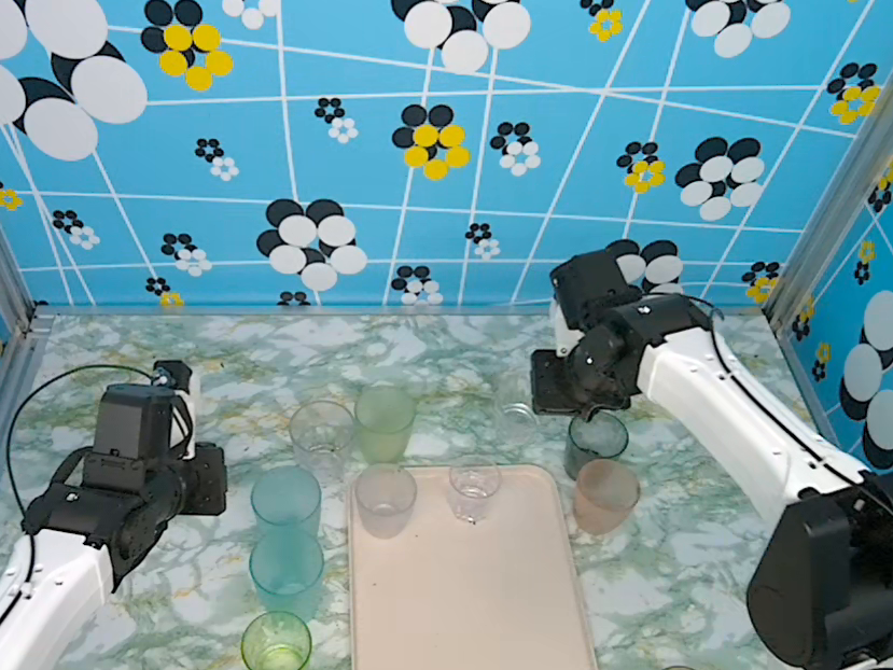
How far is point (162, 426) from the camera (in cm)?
66.0
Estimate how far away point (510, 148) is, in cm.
106.0
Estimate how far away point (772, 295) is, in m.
1.233
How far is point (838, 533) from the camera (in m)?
0.498
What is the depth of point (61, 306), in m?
1.267
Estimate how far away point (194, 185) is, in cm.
109.3
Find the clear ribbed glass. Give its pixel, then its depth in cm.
(471, 482), 99.5 cm
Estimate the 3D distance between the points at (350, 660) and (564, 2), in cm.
78.7
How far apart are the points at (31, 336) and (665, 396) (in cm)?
96.4
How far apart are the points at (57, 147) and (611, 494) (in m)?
0.847
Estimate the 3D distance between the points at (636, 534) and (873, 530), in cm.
44.9
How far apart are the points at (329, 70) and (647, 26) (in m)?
0.380
